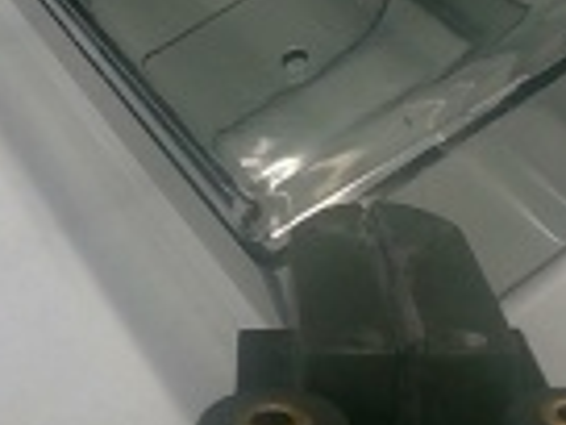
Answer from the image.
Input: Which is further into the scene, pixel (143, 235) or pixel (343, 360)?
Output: Pixel (143, 235).
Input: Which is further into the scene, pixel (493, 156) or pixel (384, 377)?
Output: Pixel (493, 156).
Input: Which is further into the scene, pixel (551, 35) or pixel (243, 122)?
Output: Pixel (243, 122).
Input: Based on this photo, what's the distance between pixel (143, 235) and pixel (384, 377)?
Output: 93 mm.
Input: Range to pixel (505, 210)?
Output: 147 mm.
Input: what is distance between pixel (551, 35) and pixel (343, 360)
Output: 54 mm.
